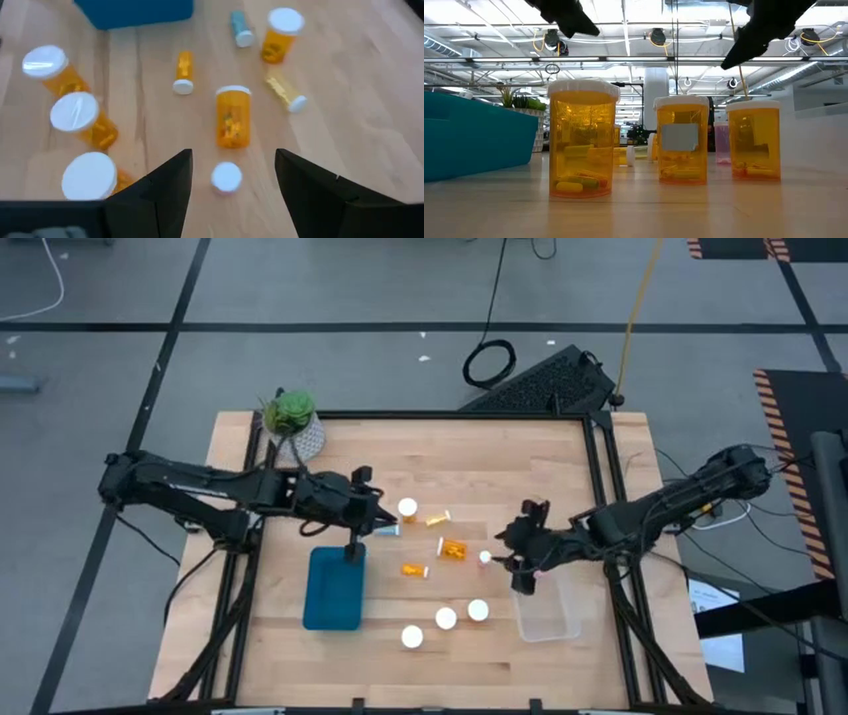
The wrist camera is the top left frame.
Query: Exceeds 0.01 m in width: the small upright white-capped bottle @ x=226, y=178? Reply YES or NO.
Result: YES.
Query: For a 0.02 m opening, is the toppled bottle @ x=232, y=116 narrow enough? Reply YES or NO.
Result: NO.
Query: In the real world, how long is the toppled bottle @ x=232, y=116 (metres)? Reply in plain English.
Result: I'd say 0.073 m.
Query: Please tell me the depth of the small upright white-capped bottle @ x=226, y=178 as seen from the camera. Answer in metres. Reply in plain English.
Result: Maybe 0.190 m.
